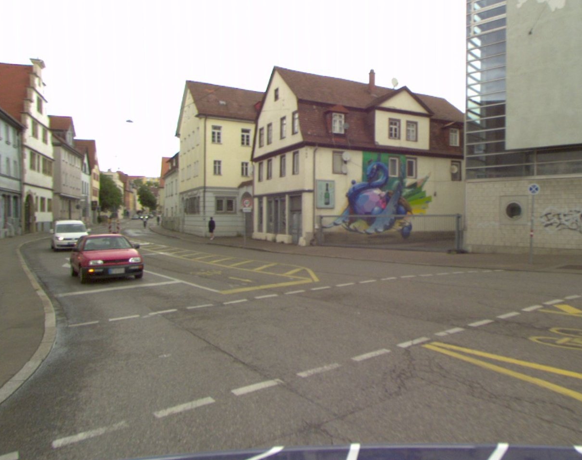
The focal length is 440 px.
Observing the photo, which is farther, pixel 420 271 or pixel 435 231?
pixel 435 231

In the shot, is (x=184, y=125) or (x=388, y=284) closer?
(x=388, y=284)

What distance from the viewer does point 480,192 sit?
20550 millimetres

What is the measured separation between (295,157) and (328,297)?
2154cm

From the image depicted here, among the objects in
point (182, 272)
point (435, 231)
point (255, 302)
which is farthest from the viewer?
point (435, 231)

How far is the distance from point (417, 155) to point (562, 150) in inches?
545

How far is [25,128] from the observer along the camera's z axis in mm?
41513

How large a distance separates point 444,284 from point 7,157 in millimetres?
38378

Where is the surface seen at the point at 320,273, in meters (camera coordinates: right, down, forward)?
(1.05, 1.42, 14.20)

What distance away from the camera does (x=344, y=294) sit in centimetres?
998

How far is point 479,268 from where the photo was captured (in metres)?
15.5

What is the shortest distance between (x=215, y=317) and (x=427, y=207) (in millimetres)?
26225

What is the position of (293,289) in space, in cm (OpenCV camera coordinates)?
(16, 150, 1122)

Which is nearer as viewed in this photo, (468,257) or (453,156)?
(468,257)

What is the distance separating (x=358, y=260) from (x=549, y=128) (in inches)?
404

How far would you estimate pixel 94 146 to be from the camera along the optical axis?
79.9 metres

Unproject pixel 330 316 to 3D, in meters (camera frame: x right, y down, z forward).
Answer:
(0.76, 1.54, 7.78)

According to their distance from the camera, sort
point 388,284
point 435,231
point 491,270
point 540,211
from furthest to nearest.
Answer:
point 435,231 > point 540,211 > point 491,270 > point 388,284

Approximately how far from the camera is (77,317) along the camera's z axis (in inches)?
370

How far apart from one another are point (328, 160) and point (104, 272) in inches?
722

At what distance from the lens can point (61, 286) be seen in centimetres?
1440

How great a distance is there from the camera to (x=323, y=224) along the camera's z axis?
28974mm

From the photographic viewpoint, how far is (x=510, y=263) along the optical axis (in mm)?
16292
